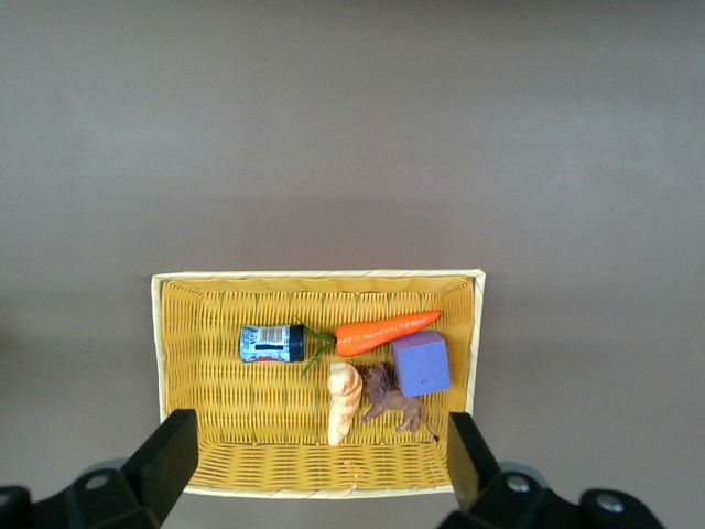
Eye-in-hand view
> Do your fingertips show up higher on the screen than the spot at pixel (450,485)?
yes
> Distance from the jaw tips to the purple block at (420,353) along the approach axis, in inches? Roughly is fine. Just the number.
13
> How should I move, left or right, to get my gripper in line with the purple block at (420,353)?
right
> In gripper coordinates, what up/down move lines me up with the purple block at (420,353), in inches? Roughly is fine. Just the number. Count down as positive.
3
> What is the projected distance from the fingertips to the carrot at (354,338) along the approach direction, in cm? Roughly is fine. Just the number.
37
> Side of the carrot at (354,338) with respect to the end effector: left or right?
right
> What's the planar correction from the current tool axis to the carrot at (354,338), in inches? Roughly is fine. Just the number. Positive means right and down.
1, 3
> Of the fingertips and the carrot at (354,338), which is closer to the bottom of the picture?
the fingertips
